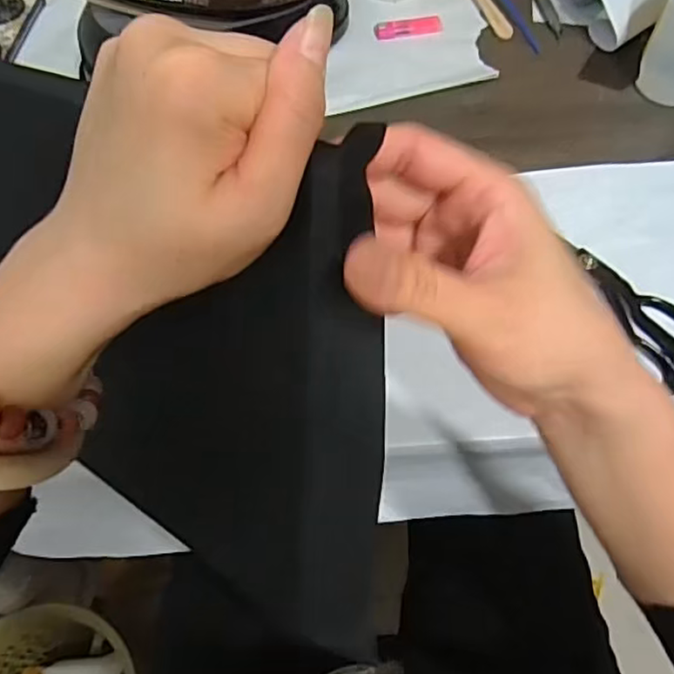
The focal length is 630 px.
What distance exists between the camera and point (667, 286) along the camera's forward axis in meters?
0.554

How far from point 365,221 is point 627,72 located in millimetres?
607

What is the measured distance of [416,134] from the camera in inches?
8.94

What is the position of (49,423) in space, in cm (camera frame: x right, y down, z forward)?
(-10.2, 3.0, 22.8)

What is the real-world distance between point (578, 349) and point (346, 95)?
0.506 meters

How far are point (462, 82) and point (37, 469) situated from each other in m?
0.585

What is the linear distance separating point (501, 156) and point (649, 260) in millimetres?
183

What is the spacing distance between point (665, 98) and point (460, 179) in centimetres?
53.8

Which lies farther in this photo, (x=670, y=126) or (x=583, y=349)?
(x=670, y=126)

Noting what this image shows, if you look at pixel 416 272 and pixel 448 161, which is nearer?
pixel 416 272

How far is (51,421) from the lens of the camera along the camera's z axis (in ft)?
0.751

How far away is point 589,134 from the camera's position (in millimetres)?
647

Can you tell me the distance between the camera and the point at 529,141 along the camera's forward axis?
645mm

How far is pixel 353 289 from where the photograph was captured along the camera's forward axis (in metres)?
0.189

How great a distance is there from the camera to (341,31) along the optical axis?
0.701 m

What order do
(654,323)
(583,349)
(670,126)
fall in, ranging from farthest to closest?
(670,126)
(654,323)
(583,349)

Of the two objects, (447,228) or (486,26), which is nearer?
(447,228)

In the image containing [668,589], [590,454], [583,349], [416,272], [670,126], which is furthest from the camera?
[670,126]

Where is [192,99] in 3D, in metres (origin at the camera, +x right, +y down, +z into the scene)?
(-0.040, -0.066, 0.169)

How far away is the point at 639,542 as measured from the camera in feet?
0.930

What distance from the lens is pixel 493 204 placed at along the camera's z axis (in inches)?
8.93

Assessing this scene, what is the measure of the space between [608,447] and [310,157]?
16.9cm

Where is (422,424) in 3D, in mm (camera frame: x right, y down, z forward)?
(67, 66, 491)
